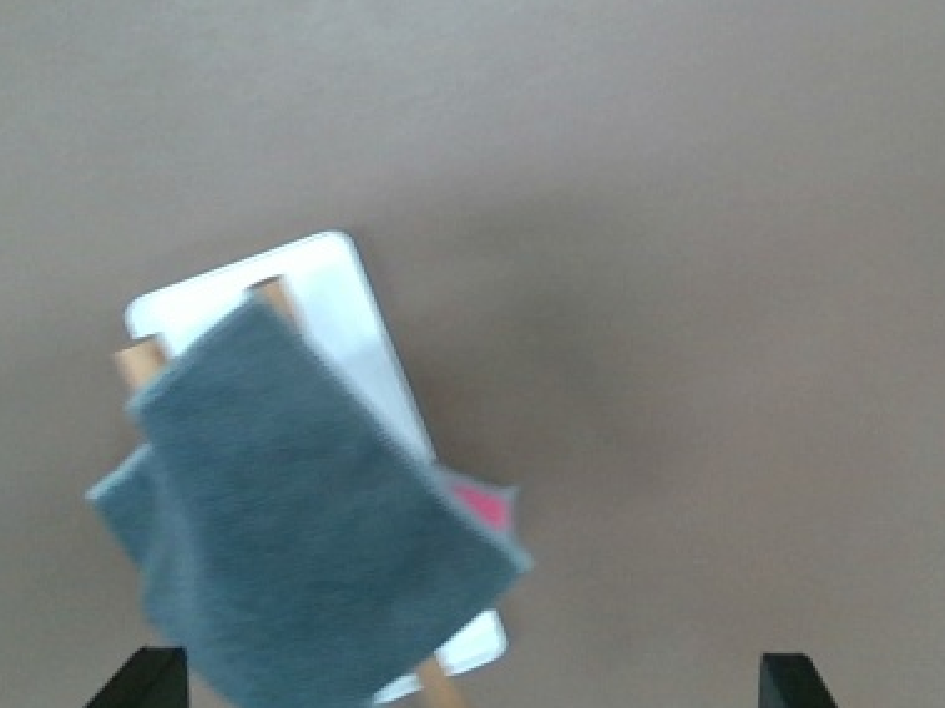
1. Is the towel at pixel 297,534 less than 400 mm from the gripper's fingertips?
Yes
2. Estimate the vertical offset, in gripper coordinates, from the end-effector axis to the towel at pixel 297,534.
Down 35 mm
